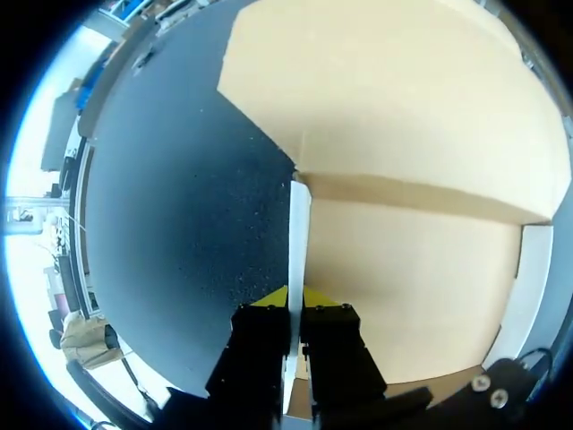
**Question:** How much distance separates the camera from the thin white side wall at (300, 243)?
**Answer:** ~8.5 centimeters

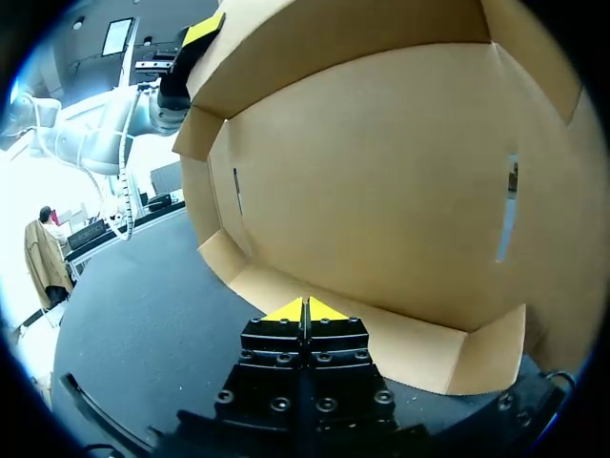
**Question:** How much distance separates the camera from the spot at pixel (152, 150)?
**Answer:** ~217.1 centimeters

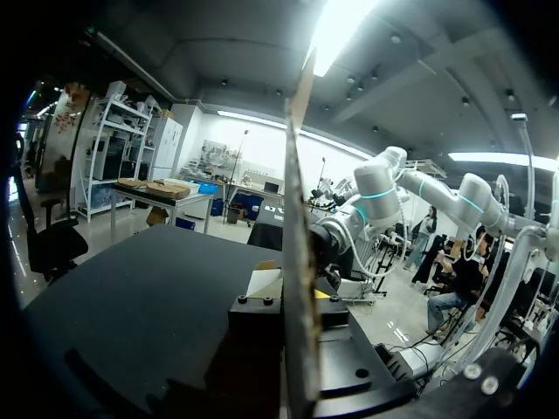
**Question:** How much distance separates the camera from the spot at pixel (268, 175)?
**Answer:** ~467.8 centimeters

